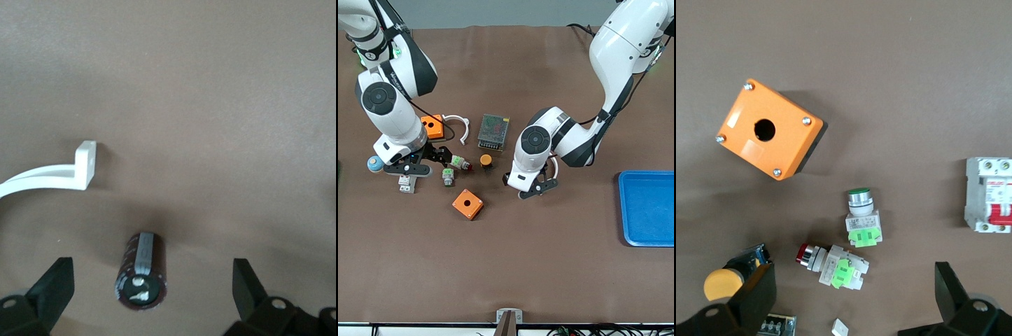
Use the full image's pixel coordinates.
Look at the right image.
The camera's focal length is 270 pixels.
1. what sideways move puts the gripper in line with the box at <768, 128>?
A: 9.4 centimeters right
B: 9.4 centimeters left
B
2. To aim at the circuit breaker at <994, 195>, where should the TCP go, across and up or down?
A: 12.6 centimeters left / 2.4 centimeters up
B: 12.6 centimeters right / 2.4 centimeters up
C: 12.6 centimeters left / 2.4 centimeters down
D: 12.6 centimeters right / 2.4 centimeters down
B
3. Robot, how far up or down in your own frame do you need to shift to line up with the box at <768, 128>?
A: 8.8 centimeters up
B: 8.8 centimeters down
A
4. What's the forward offset of the box at <768, 128> from the fingertips along the tool axis?
A: 18.7 centimeters
B: 12.3 centimeters
C: 8.1 centimeters
B
5. how much further does the gripper need to advance to be level with the circuit breaker at <994, 195>
A: 6.5 centimeters
B: 9.4 centimeters
B
